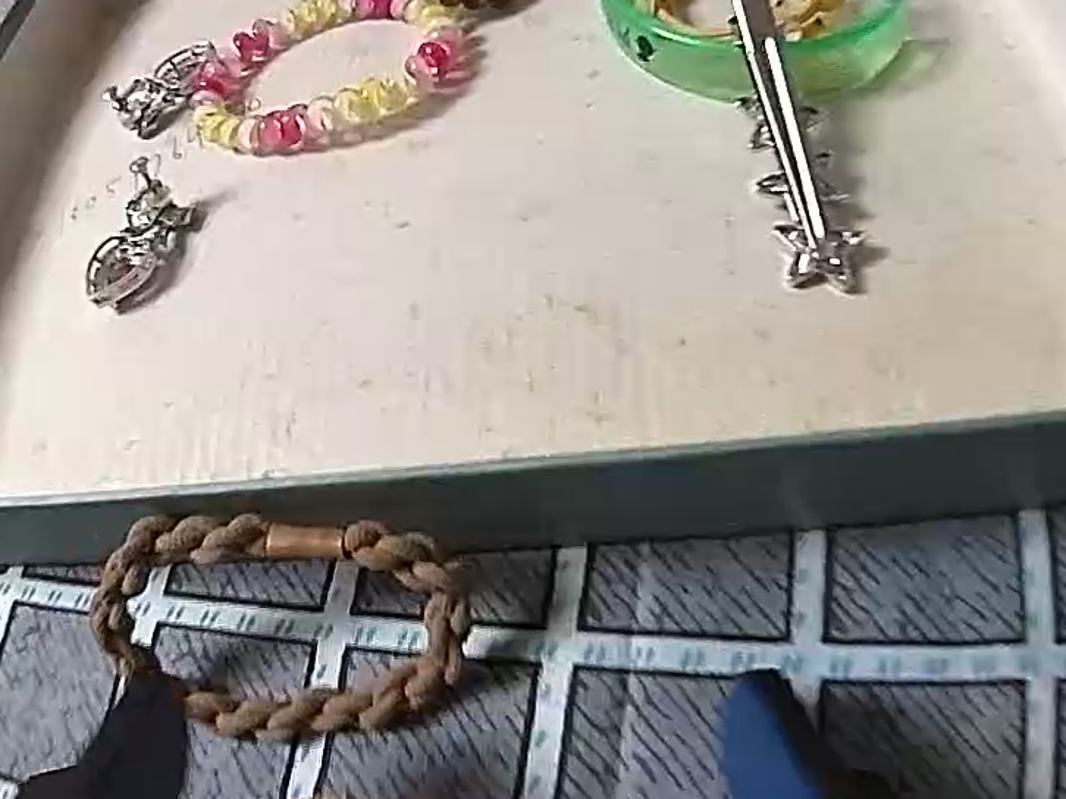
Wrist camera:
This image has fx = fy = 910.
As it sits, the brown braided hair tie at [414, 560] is 1.2 inches tall.
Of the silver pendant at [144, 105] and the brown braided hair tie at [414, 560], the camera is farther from the silver pendant.
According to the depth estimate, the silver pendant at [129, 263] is 7.8 inches from the camera.
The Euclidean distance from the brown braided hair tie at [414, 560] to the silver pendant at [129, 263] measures 4.6 inches.
